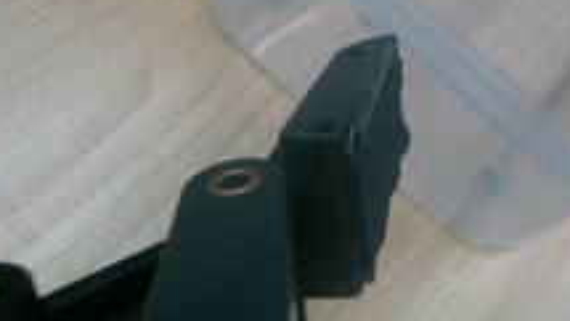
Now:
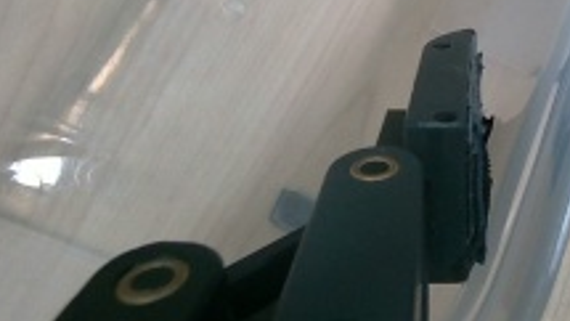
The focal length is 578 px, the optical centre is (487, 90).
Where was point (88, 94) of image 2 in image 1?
hidden
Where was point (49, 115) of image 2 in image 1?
hidden
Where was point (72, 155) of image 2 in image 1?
hidden
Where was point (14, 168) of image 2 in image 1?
hidden
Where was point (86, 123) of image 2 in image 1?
hidden
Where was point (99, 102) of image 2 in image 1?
hidden
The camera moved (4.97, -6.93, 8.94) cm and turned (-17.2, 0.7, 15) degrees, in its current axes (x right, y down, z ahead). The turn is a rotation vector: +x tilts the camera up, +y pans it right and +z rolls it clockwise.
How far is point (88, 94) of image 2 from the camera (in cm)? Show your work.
Match in image 1: hidden, so can't triangulate
Depth ≈ 15.0 cm
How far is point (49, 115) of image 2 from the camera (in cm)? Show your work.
Match in image 1: hidden, so can't triangulate
Depth ≈ 14.7 cm
